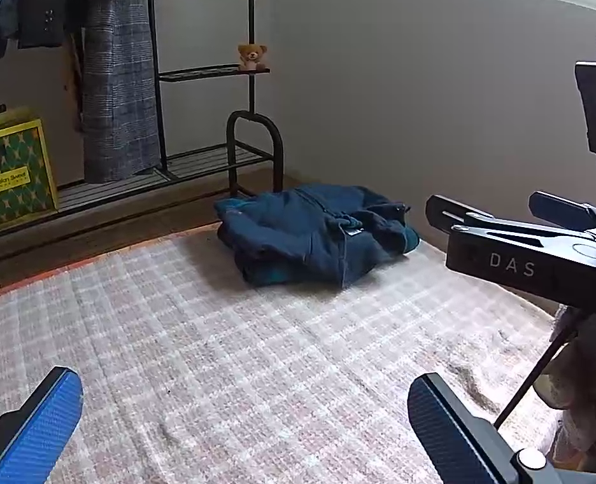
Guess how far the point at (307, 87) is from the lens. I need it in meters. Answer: 1.661 meters
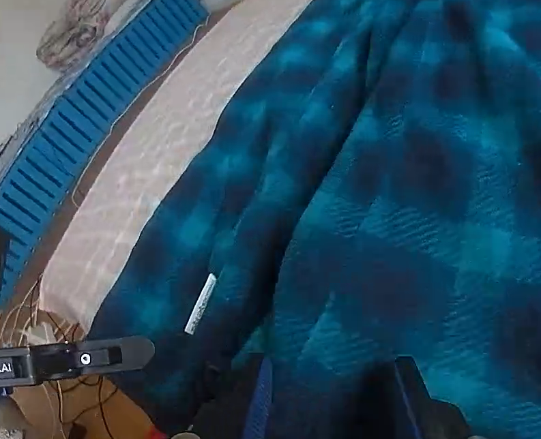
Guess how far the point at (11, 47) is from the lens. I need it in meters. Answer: 2.159 meters
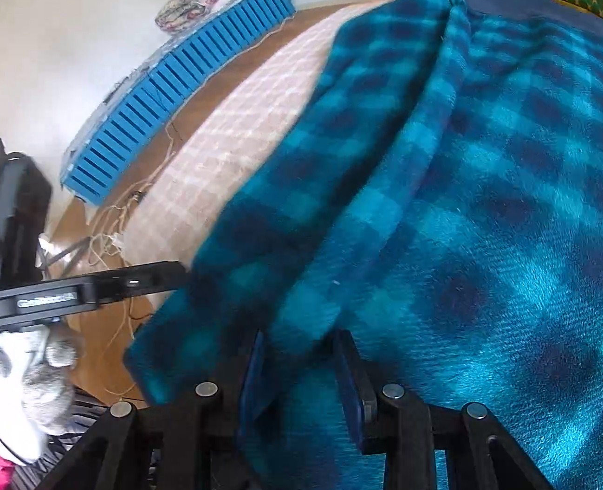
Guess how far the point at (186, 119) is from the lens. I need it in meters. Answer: 1.217 meters
